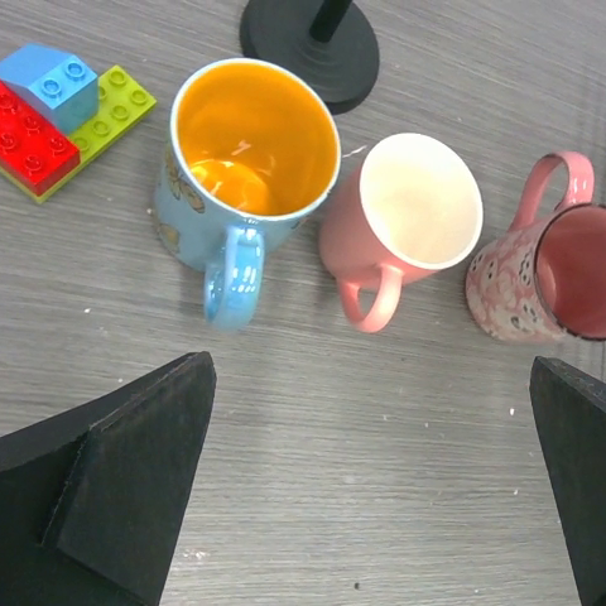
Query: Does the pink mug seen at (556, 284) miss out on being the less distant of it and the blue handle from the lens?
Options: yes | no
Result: yes
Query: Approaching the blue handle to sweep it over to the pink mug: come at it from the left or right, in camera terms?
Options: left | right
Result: left
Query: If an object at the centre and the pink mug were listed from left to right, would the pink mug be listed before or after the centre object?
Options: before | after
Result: after
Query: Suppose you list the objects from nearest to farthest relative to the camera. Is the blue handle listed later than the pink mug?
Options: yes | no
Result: no
